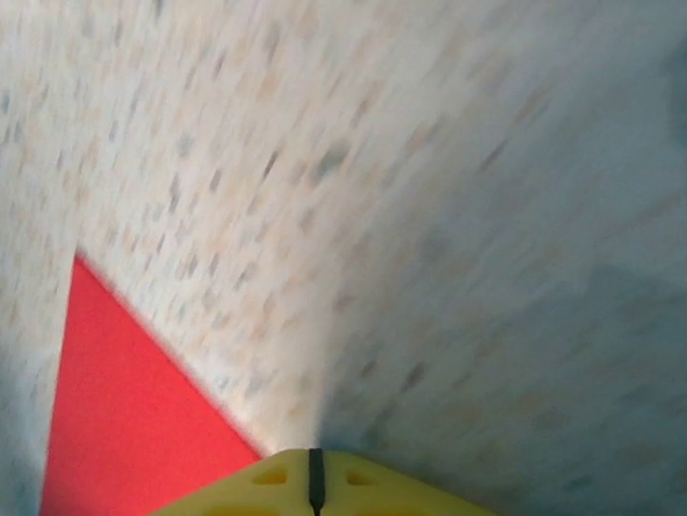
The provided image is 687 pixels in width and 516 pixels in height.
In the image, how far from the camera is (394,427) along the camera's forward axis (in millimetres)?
82

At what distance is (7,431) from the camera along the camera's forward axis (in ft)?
0.632

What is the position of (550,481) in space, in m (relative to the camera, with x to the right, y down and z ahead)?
(0.027, 0.029, 0.069)

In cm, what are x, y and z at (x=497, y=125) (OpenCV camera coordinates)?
(1.8, -1.6, 6.5)

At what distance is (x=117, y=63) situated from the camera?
10.5 centimetres

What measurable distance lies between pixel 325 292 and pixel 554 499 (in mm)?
43

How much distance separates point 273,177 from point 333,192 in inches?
0.48

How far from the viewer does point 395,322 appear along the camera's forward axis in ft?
0.257

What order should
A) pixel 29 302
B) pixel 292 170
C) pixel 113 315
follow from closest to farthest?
pixel 292 170 < pixel 113 315 < pixel 29 302

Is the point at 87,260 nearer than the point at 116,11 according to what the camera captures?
No

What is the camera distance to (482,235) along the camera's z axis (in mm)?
68

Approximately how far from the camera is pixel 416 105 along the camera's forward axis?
70 mm

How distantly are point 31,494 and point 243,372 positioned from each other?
0.497ft

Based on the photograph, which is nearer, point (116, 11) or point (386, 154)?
point (386, 154)

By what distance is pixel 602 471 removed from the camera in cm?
6.5

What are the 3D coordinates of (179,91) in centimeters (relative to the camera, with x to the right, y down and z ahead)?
(-3.0, -3.0, 9.6)

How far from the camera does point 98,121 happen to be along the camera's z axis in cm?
11.4

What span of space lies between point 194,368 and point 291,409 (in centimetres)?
2.7

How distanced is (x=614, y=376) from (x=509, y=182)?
1.01 inches

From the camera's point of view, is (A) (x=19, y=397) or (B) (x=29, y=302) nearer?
(B) (x=29, y=302)

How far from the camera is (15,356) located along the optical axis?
17.2 cm

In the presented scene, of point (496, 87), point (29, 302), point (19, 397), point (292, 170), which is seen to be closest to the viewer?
point (496, 87)

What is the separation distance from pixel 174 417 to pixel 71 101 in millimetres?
76
